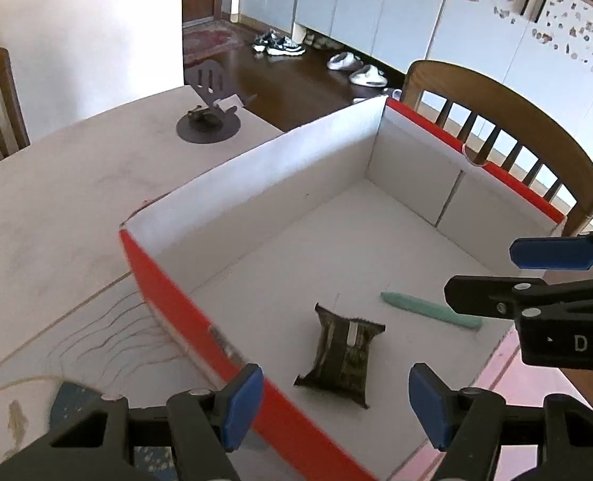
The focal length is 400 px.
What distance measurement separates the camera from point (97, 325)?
30.0 cm

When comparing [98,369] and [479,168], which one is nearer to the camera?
[98,369]

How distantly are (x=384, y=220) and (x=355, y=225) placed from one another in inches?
1.33

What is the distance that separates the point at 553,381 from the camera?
298mm

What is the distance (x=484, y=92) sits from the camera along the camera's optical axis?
64.5 centimetres

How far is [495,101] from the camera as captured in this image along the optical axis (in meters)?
0.638

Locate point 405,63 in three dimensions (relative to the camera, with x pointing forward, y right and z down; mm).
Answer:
(1900, 546, -945)

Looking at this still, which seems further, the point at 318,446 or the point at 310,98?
the point at 310,98

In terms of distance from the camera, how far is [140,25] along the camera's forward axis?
40.04 inches

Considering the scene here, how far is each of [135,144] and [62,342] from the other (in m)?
0.263

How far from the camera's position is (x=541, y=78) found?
138.7 centimetres

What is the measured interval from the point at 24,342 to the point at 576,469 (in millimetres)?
371

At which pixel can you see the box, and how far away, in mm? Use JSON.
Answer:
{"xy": [165, 295], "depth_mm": 226}

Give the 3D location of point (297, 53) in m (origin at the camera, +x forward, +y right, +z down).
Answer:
(2.352, -0.016, -1.197)

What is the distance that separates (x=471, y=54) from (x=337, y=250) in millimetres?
1689

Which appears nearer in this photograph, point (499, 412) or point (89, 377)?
point (499, 412)

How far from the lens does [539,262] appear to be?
0.671 feet

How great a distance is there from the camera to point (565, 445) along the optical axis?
0.058 m
